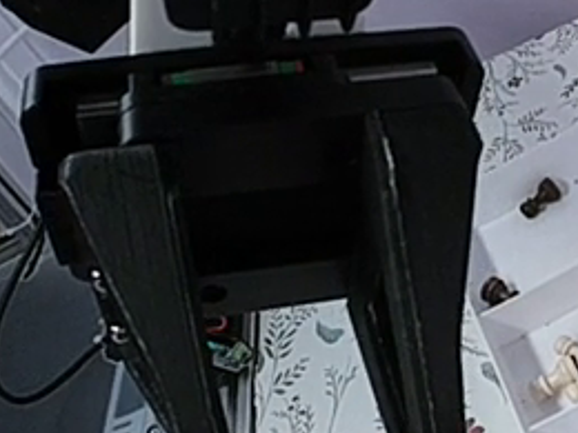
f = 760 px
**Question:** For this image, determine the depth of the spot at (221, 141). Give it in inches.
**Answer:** Around 5.7 in.

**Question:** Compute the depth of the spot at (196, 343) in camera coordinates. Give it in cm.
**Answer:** About 12.8 cm from the camera.

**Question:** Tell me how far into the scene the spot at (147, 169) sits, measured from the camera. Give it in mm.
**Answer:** I'd estimate 136 mm.

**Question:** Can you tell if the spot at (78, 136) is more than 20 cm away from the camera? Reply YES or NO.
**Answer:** NO

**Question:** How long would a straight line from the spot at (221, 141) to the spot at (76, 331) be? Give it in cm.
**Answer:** I'd say 55.3 cm.

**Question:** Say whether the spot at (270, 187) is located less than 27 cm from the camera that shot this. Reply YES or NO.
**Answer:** YES

